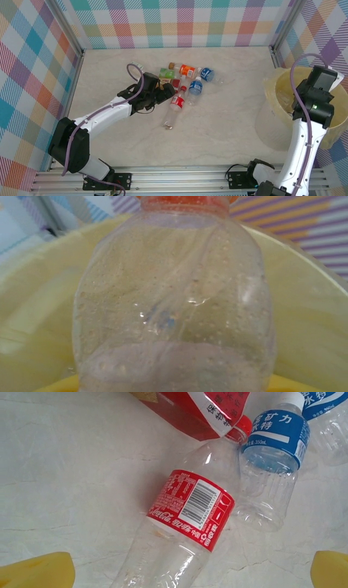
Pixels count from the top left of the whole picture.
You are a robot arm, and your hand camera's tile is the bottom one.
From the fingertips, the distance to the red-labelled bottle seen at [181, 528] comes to 0.077 m.
